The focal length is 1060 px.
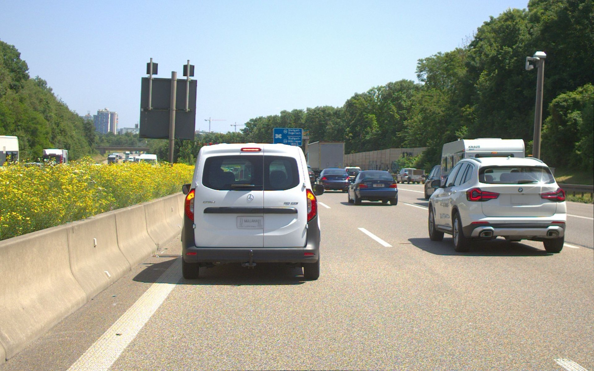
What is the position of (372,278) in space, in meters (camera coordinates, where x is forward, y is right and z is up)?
(14.37, 1.05, -1.30)

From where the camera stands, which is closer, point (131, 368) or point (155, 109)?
point (131, 368)

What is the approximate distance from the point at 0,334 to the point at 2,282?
54 centimetres

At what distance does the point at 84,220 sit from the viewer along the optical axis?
12.6 meters

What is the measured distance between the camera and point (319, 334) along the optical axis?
9.58 metres

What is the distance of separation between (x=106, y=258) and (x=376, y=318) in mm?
4052

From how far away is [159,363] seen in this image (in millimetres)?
8172

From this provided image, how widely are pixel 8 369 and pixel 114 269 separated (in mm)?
5450

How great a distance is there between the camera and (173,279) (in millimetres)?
13928

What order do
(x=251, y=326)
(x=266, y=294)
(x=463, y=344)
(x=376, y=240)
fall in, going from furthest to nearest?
(x=376, y=240) → (x=266, y=294) → (x=251, y=326) → (x=463, y=344)

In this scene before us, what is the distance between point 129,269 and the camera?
1404cm

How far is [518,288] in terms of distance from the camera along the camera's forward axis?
13.3 m

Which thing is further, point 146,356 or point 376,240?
point 376,240

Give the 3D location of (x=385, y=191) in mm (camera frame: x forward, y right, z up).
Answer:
(40254, 3440, -385)

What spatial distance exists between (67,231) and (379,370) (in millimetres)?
4398

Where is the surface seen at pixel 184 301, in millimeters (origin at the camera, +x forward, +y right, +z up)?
(11729, -1227, -1318)

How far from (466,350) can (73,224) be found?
16.6 ft

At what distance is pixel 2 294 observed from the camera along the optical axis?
27.1 feet

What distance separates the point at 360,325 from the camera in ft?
33.1

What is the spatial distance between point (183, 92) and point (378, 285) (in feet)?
71.9

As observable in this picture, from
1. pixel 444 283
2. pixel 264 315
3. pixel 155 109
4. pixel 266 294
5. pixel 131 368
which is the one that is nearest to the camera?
pixel 131 368

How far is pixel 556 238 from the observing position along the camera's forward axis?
1765 centimetres

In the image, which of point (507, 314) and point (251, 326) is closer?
point (251, 326)
